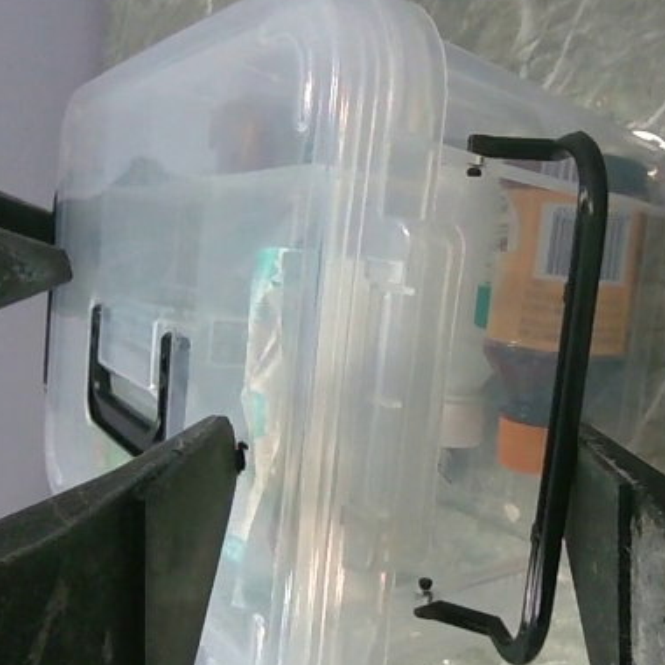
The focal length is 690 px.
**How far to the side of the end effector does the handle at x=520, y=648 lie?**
0.023 metres to the right

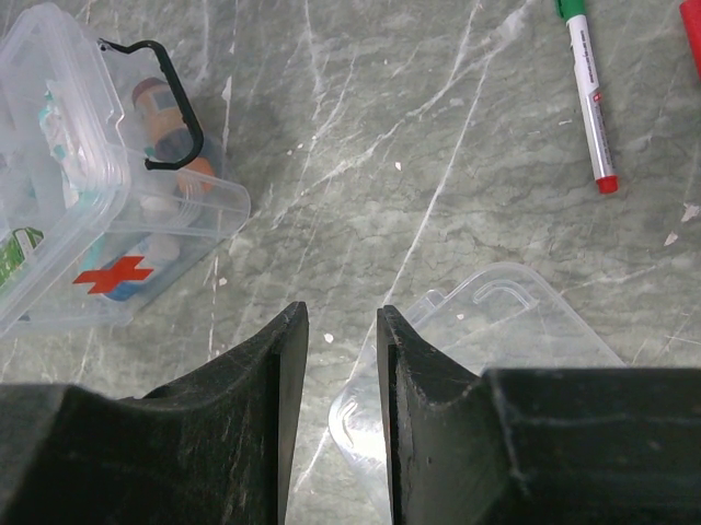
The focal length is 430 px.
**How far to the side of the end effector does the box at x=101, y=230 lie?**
0.150 metres to the left

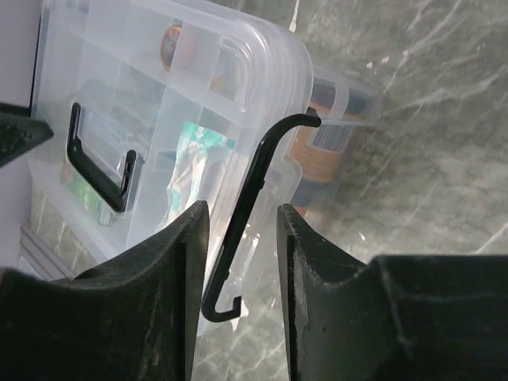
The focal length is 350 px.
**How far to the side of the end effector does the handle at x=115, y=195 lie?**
0.079 metres to the left

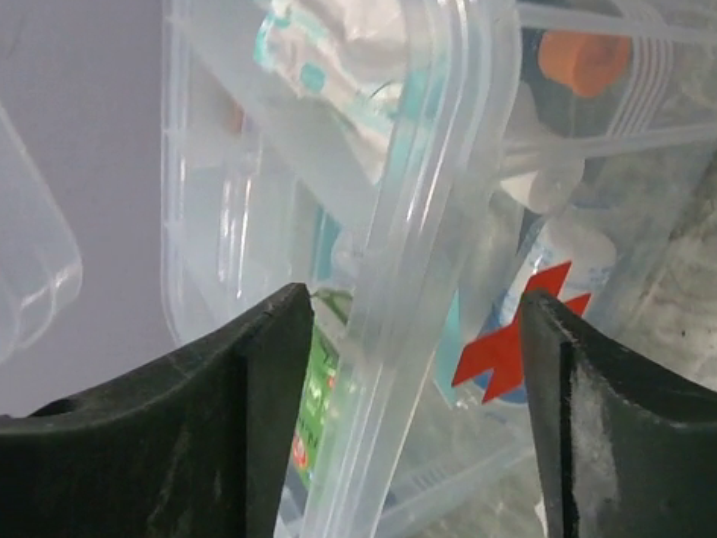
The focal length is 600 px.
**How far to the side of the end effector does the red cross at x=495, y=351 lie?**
0.021 metres to the right

